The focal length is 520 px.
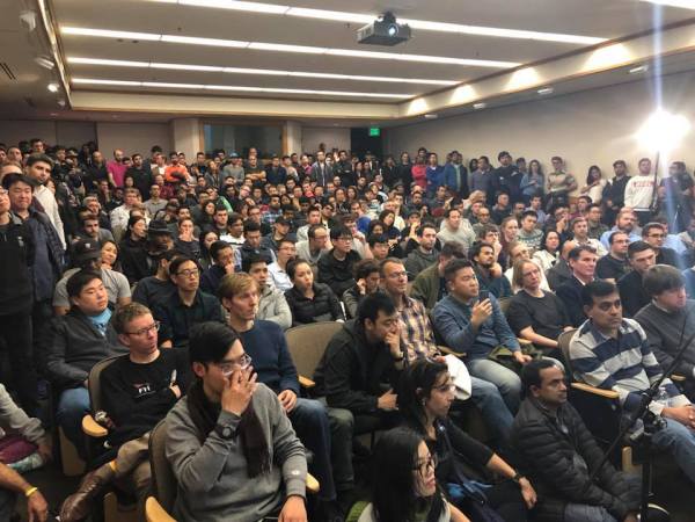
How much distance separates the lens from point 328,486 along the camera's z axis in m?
2.11

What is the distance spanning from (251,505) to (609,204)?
7.80 metres

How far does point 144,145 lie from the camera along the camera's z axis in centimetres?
1235

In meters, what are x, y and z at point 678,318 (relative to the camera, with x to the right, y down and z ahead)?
(1.87, 0.32, 2.92)

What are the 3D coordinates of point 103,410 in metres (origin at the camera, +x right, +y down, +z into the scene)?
(-0.99, 0.60, 2.10)

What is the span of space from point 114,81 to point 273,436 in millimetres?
9302

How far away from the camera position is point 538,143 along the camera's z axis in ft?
33.3

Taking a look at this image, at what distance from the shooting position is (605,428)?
256 centimetres

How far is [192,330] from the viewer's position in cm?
166

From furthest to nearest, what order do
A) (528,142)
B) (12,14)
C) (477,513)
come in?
(528,142)
(12,14)
(477,513)

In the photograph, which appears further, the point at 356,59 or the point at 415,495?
the point at 356,59

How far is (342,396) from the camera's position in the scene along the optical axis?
2328 mm

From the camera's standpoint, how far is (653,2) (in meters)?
5.56

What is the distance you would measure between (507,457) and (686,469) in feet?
2.52

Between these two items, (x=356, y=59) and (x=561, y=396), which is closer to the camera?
(x=561, y=396)

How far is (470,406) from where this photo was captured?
107 inches

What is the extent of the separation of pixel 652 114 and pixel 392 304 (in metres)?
7.77

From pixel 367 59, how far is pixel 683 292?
245 inches

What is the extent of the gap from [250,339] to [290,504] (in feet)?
3.01

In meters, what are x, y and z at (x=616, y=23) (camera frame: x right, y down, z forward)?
(3.26, -2.87, 6.26)

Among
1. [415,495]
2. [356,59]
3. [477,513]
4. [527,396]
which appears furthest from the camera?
[356,59]

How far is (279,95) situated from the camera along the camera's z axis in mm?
11094

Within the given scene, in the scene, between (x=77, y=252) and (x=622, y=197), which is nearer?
(x=77, y=252)
